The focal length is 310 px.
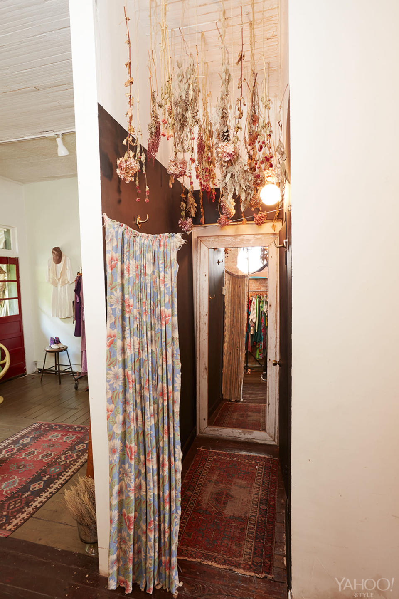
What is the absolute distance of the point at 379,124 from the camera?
1.44 m

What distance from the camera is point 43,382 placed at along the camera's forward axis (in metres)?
5.23

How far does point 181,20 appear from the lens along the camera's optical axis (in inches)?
89.8

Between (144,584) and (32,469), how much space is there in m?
1.67

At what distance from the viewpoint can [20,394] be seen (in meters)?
4.71

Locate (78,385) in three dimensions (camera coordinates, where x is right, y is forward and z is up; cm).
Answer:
(-197, 510, -141)

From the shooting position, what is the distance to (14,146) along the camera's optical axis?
4066 millimetres

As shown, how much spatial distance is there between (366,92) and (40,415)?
451cm

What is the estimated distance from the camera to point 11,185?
17.6 ft

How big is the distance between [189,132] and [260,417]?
2.73m

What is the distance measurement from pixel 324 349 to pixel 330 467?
0.61 metres

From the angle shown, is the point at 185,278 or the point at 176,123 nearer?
the point at 176,123

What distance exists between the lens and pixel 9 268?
17.6 ft

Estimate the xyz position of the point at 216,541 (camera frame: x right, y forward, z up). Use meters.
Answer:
(0.11, 2.07, -1.61)

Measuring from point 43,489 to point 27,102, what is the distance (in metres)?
3.60

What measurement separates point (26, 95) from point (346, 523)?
4.15 metres

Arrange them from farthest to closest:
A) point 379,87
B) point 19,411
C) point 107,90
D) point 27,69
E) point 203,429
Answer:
point 19,411 → point 203,429 → point 27,69 → point 107,90 → point 379,87

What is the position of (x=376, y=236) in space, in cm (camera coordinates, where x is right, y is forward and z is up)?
(84, 147, 30)

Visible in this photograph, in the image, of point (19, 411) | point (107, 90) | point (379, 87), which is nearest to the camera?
point (379, 87)

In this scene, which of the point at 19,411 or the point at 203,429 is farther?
the point at 19,411

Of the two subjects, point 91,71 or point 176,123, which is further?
point 176,123

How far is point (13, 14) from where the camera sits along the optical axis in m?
2.07

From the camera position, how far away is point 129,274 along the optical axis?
1721mm
